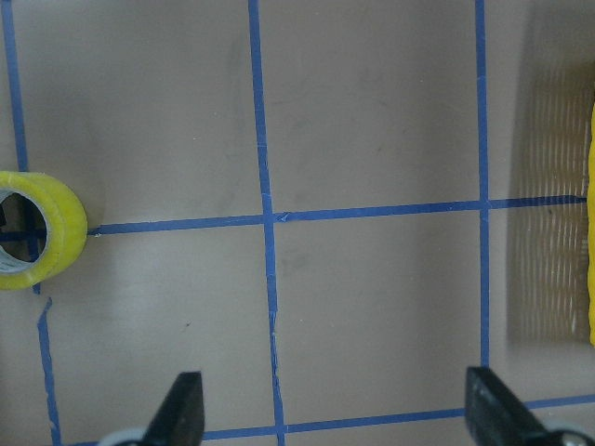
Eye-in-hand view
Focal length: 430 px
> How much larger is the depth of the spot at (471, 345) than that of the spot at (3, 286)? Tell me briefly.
9.1cm behind.
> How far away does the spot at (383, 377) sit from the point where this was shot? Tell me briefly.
Roughly 48.9cm.
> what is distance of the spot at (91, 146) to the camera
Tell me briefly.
Depth: 44.2cm.
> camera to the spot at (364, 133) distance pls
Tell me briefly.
That's 45.8cm.
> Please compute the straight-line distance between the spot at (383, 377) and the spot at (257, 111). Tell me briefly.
Around 32.5cm.
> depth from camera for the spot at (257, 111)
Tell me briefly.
The spot at (257, 111) sits about 44.8cm away.
